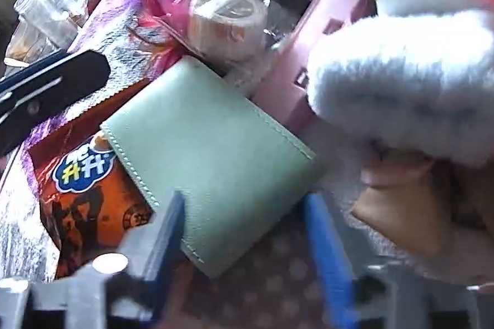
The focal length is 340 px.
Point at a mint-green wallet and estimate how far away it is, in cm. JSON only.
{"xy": [188, 135], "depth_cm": 14.8}
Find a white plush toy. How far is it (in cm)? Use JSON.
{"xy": [435, 85], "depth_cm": 9.4}
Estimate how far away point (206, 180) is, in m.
0.13
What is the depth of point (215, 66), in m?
0.19
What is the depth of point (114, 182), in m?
0.15
